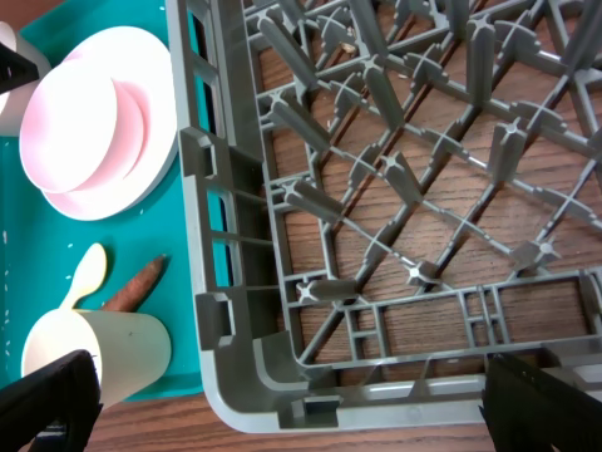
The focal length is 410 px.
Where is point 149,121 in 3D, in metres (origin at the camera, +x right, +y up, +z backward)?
(-0.135, 0.093, -0.358)

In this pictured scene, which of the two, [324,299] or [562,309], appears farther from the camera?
[562,309]

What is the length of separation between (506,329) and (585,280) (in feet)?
0.158

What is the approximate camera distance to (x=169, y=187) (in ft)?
1.165

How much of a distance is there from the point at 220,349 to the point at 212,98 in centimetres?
16.8

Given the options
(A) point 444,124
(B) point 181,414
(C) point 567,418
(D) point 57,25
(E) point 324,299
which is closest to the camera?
(C) point 567,418

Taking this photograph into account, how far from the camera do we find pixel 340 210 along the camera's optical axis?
0.885 feet

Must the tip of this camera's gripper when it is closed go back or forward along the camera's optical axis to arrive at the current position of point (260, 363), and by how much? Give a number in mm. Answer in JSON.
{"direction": "forward", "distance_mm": 141}

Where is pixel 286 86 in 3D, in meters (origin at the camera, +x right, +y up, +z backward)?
(-0.011, 0.106, -0.308)

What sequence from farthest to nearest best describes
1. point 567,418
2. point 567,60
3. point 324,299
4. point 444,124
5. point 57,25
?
point 57,25, point 444,124, point 567,60, point 324,299, point 567,418

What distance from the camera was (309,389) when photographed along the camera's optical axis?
8.74 inches

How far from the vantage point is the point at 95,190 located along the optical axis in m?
0.356

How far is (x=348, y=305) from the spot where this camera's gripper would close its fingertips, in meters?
0.173

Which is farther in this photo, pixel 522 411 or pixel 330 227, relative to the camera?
pixel 330 227

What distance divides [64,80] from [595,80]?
39.3 cm

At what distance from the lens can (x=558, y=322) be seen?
23.1 cm

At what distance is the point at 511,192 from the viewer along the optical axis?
25.1 cm

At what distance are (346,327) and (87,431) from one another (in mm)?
192

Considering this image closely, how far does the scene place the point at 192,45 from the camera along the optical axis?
271mm

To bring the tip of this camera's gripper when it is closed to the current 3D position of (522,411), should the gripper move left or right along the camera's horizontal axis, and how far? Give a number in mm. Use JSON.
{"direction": "right", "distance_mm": 47}

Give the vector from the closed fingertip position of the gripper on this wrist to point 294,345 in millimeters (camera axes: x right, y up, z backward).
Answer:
(-2, -46, -179)

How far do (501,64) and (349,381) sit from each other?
0.726 feet

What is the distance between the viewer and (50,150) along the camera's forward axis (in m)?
0.351

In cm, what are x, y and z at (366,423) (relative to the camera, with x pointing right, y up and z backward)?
(2.8, -8.3, -17.2)

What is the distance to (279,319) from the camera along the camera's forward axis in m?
0.282

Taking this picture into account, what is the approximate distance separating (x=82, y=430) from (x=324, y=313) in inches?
8.08
